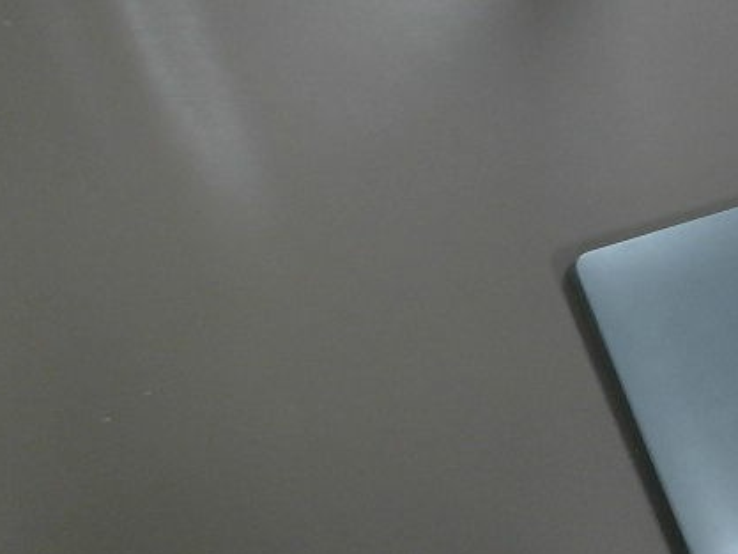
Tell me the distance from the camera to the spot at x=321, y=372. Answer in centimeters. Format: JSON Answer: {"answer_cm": 45.8}
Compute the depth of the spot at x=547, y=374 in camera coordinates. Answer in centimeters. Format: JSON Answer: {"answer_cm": 47.7}
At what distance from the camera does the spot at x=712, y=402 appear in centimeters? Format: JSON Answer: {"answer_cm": 47.9}
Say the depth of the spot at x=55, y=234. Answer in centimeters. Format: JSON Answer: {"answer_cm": 45.4}
